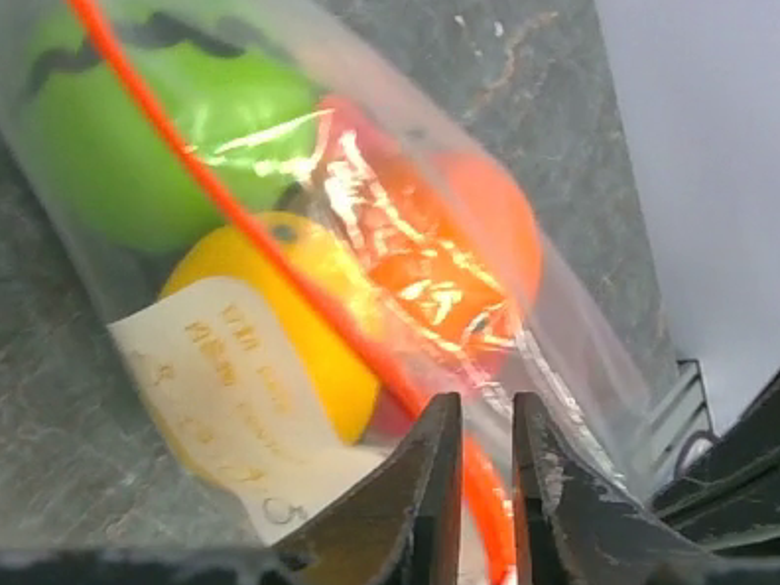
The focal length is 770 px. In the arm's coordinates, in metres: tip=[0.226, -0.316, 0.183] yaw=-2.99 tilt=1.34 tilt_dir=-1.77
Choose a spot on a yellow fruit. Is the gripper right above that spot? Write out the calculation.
Yellow fruit: at (347, 385)
Spot straight below the gripper: (39, 456)
Offset right in the picture ≈ 0.024 m
Offset up in the picture ≈ 0.014 m
Picture right, in the arm's axes = (cos(yaw), sin(yaw)) = (cos(-2.99), sin(-2.99)) = (-0.989, -0.151)
Picture up, in the arm's axes = (-sin(yaw), cos(yaw)) = (0.151, -0.989)
Move = offset right × picture right + offset up × picture up = 0.024 × (-0.989, -0.151) + 0.014 × (0.151, -0.989) = (-0.022, -0.017) m
Goal = tip + move = (0.226, -0.316) + (-0.022, -0.017) = (0.204, -0.333) m
Distance to move = √((-0.022)² + (-0.017)²) = 0.028 m
Lined up (within 0.02 m)? 0.028 ≥ 0.02, so no
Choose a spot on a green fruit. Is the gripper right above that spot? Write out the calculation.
Green fruit: at (237, 99)
Spot straight below the gripper: (39, 456)
Offset right in the picture ≈ -0.004 m
Offset up in the picture ≈ 0.093 m
Picture right, in the arm's axes = (cos(yaw), sin(yaw)) = (cos(-2.99), sin(-2.99)) = (-0.989, -0.151)
Picture up, in the arm's axes = (-sin(yaw), cos(yaw)) = (0.151, -0.989)
Move = offset right × picture right + offset up × picture up = -0.004 × (-0.989, -0.151) + 0.093 × (0.151, -0.989) = (0.018, -0.091) m
Goal = tip + move = (0.226, -0.316) + (0.018, -0.091) = (0.244, -0.407) m
Distance to move = √(0.018² + (-0.091)²) = 0.093 m
Lined up (within 0.02 m)? 0.093 ≥ 0.02, so no
